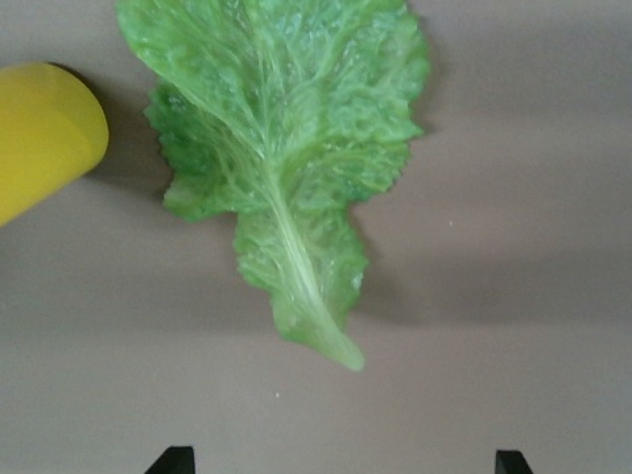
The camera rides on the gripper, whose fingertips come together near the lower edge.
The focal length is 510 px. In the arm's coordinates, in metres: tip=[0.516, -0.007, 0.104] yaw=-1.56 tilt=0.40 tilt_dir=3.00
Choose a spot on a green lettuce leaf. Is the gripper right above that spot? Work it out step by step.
Green lettuce leaf: pixel (290, 62)
Going straight down, the gripper lands at: (372, 288)
Error right in the image ≈ -0.028 m
Error up in the image ≈ 0.109 m
Image right, in the arm's axes = (cos(yaw), sin(yaw)) = (cos(-1.56), sin(-1.56)) = (0.011, -1.000)
Image up, in the arm's axes = (-sin(yaw), cos(yaw)) = (1.000, 0.011)
Move = error right * image right + error up * image up = -0.028 * (0.011, -1.000) + 0.109 * (1.000, 0.011) = (0.109, 0.029) m
New position = tip + move = (0.516, -0.007) + (0.109, 0.029) = (0.625, 0.022) m
Distance to move = sqrt(0.109^2 + 0.029^2) = 0.113 m
Lined up (within 0.02 m)? 0.113 >= 0.02, so no
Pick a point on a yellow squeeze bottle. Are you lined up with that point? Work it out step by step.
Yellow squeeze bottle: pixel (32, 127)
Going straight down, the gripper lands at: (372, 288)
Error right in the image ≈ -0.116 m
Error up in the image ≈ 0.092 m
Image right, in the arm's axes = (cos(yaw), sin(yaw)) = (cos(-1.56), sin(-1.56)) = (0.011, -1.000)
Image up, in the arm's axes = (-sin(yaw), cos(yaw)) = (1.000, 0.011)
Move = error right * image right + error up * image up = -0.116 * (0.011, -1.000) + 0.092 * (1.000, 0.011) = (0.091, 0.117) m
New position = tip + move = (0.516, -0.007) + (0.091, 0.117) = (0.607, 0.110) m
Distance to move = sqrt(0.091^2 + 0.117^2) = 0.148 m
Lined up (within 0.02 m)? 0.148 >= 0.02, so no
